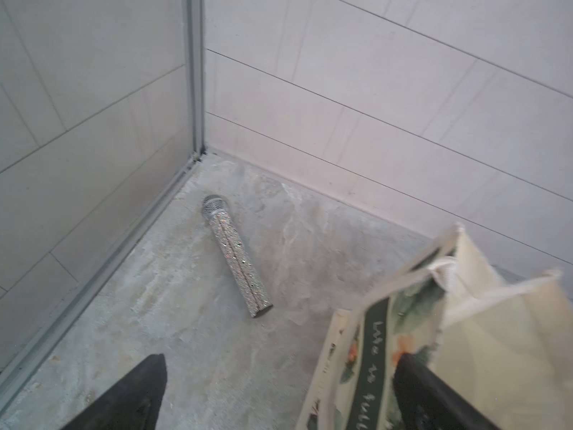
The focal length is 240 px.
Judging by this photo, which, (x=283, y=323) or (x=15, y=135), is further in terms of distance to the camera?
(x=283, y=323)

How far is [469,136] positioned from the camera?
448 millimetres

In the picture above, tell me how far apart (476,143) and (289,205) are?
365 millimetres

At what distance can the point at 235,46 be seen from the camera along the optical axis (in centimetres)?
44.6

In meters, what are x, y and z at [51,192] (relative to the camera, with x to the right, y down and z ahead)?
(-0.288, -0.026, 0.287)

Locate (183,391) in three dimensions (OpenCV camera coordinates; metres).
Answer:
(-0.132, 0.211, 0.296)

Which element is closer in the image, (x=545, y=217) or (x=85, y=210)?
(x=85, y=210)

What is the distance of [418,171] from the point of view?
20.35 inches

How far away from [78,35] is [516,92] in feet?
1.954

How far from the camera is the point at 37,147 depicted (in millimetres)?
256

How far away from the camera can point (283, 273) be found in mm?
426

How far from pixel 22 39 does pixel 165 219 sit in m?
0.268

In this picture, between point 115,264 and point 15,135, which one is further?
point 115,264

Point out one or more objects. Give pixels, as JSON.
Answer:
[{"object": "dark green band", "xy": [373, 357]}, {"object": "canvas bag", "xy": [485, 335]}]

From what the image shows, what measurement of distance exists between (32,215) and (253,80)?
1.296ft

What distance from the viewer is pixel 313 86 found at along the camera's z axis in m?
0.460

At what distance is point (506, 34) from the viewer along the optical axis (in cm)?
35.4

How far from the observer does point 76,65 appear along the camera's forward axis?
0.269m
